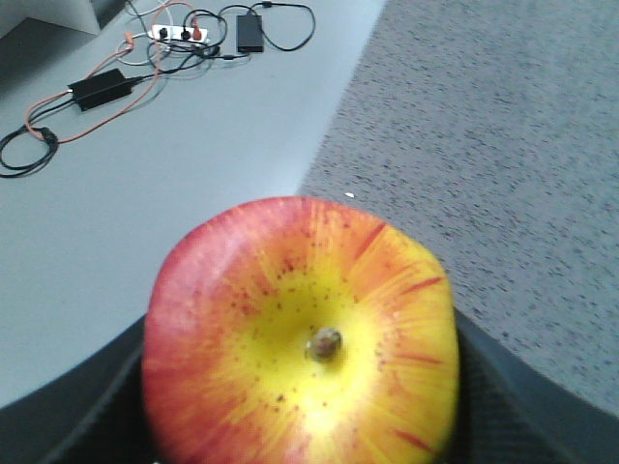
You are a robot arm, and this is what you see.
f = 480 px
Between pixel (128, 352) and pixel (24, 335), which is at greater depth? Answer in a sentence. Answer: Pixel (24, 335) is more distant.
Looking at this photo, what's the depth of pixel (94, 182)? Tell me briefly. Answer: Roughly 54.6 inches.
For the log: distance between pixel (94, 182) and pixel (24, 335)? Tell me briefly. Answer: About 18.4 inches.
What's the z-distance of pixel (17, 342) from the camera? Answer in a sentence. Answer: It's about 43.4 inches away.
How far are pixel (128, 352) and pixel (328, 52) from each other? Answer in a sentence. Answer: They're about 71.6 inches apart.
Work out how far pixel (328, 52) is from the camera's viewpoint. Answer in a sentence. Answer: I'd say 70.4 inches.
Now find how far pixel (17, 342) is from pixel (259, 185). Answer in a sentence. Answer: It comes to 28.2 inches.
